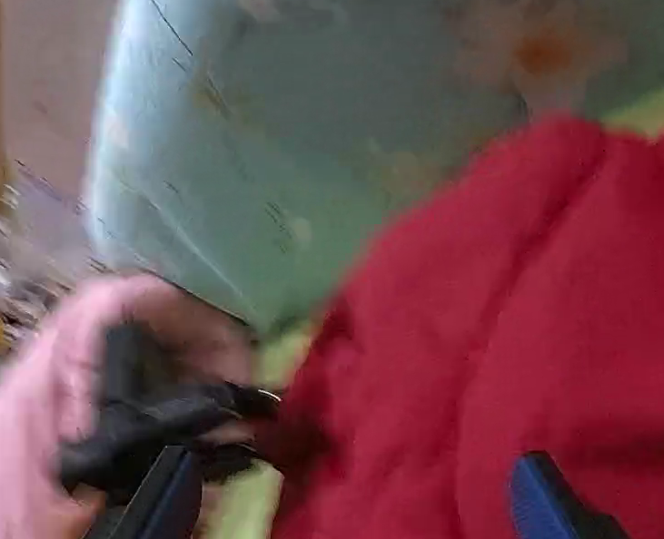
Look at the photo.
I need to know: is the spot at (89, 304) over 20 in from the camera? yes
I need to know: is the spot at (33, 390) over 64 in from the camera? no
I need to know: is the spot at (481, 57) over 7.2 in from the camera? yes
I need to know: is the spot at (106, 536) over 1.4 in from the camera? yes
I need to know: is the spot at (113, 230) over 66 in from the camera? no
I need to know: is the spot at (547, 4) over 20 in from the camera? no
